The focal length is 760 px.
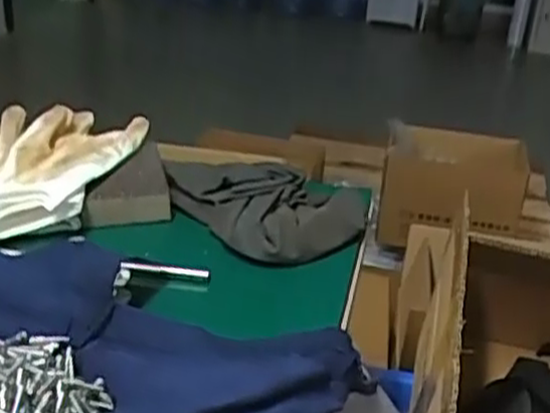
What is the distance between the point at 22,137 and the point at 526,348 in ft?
1.812

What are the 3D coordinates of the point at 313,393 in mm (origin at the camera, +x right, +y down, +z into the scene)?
(21, 102, 417)

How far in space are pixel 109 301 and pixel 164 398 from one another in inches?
3.20

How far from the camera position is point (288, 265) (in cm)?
55.7

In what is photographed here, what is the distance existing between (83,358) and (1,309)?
7.1 centimetres

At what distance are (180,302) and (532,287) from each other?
0.388 meters

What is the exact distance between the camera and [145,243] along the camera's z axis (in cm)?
59.1

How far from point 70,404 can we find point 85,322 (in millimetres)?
69

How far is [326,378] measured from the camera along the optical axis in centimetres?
42.8

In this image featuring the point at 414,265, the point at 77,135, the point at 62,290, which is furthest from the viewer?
the point at 414,265

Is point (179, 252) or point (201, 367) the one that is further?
point (179, 252)

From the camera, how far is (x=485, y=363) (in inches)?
32.45

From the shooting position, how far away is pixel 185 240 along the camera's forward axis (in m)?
0.601

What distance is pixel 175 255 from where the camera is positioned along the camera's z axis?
1.911ft

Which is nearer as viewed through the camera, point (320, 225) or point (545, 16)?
point (320, 225)

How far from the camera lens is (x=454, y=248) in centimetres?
66.7

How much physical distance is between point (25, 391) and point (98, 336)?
0.224ft

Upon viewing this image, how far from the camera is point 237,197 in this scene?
0.592m

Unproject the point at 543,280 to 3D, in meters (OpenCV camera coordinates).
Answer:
(0.269, 0.074, 0.753)

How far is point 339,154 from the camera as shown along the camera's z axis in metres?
2.363

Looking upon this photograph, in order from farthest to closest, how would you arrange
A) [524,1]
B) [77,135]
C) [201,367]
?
[524,1]
[77,135]
[201,367]

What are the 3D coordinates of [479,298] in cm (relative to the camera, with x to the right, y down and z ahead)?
(20.7, 9.3, 76.6)
